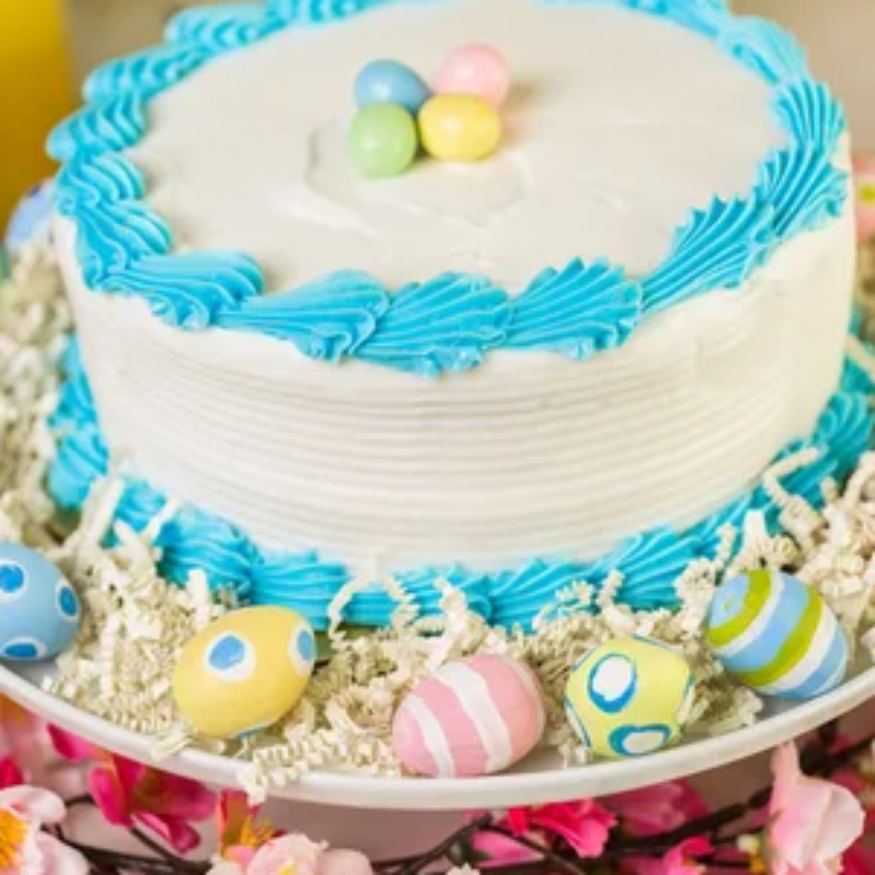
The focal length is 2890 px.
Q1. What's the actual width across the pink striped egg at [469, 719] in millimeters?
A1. About 25 mm

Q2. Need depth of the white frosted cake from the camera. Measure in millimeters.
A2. About 645 mm

